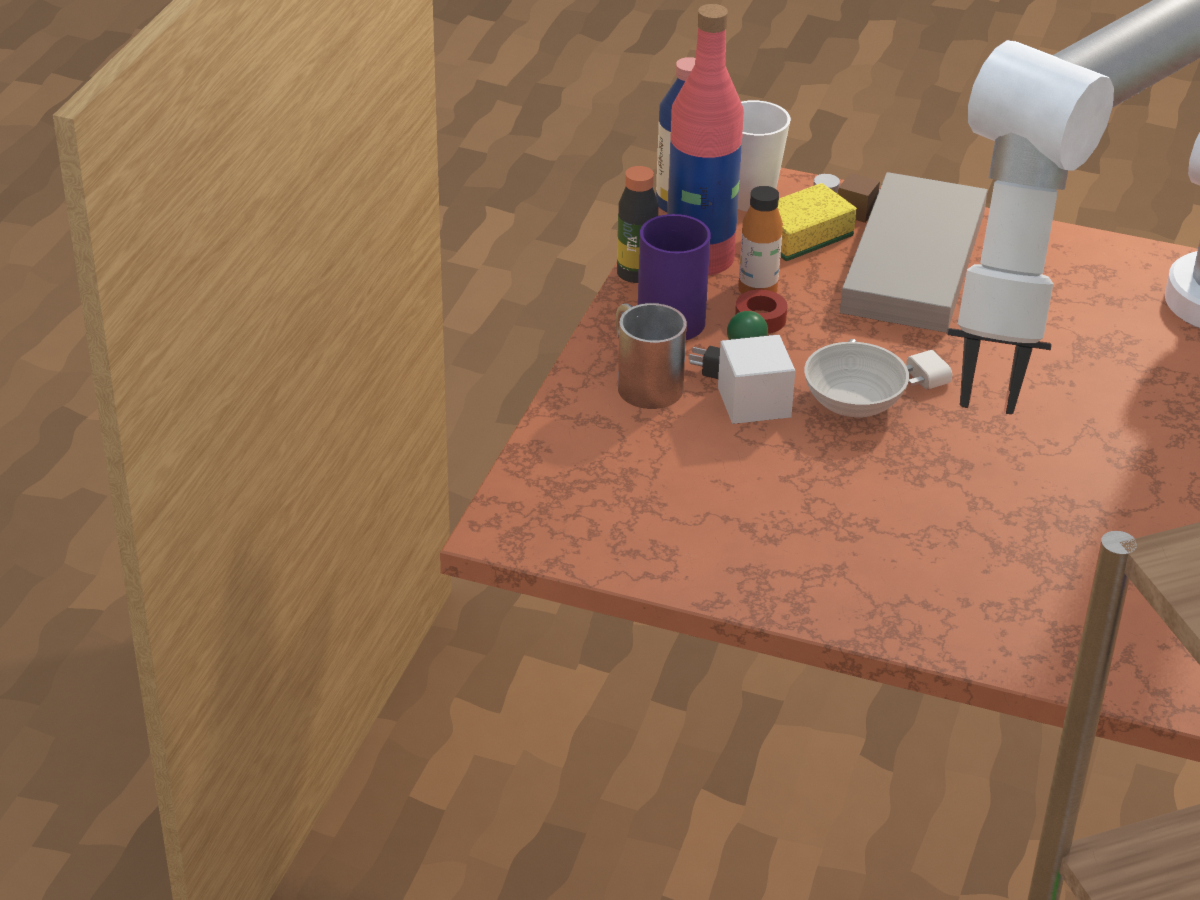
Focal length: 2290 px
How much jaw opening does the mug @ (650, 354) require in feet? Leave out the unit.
0.2
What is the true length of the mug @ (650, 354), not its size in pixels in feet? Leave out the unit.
0.3
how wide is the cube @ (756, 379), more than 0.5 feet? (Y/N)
N
